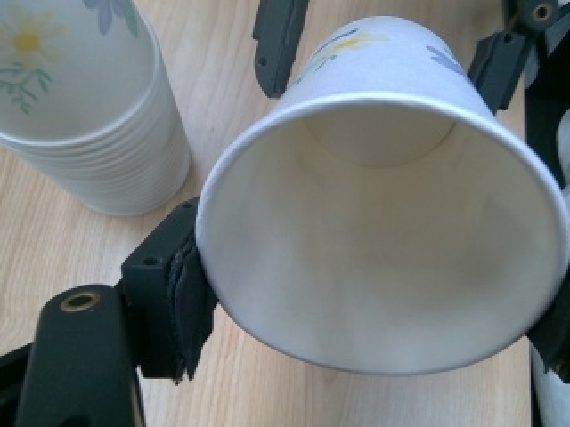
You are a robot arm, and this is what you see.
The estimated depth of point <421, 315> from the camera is 9 cm.
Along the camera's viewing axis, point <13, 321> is 21 cm out.
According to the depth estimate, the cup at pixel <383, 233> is 12 cm from the camera.
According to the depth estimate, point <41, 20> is 10 cm from the camera.
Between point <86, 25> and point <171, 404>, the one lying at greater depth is point <171, 404>.
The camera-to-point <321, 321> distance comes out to 10 cm.
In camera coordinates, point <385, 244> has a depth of 11 cm.
